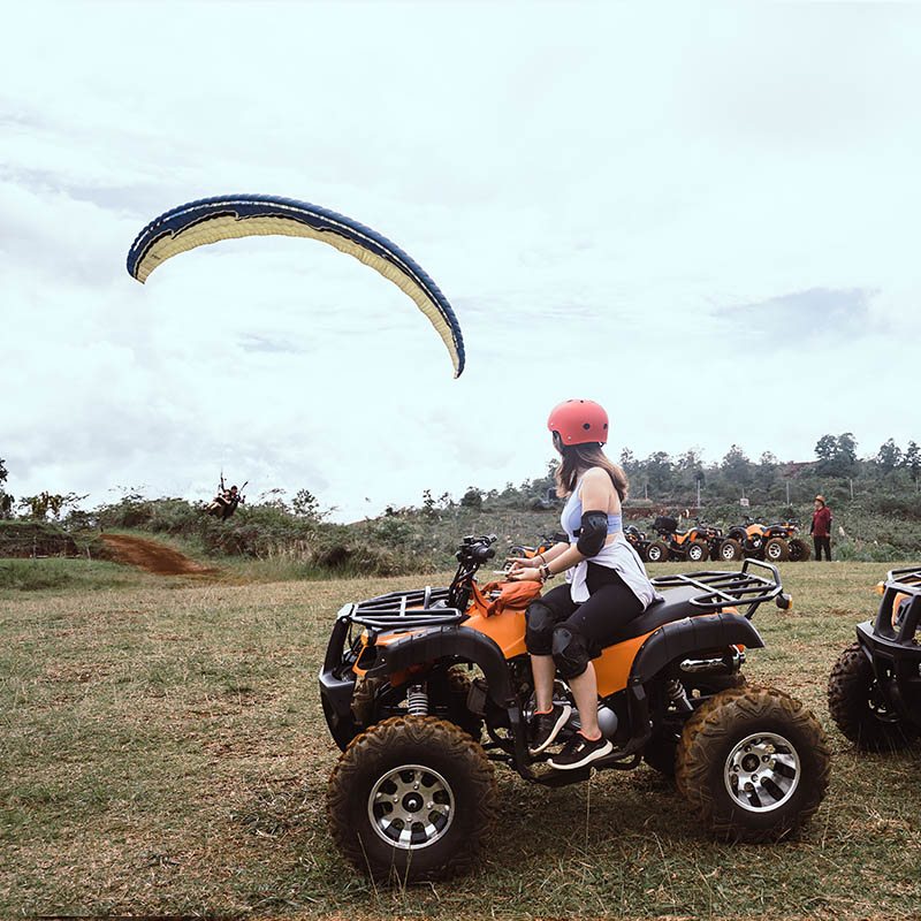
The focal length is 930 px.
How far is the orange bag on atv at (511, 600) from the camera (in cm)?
455.5
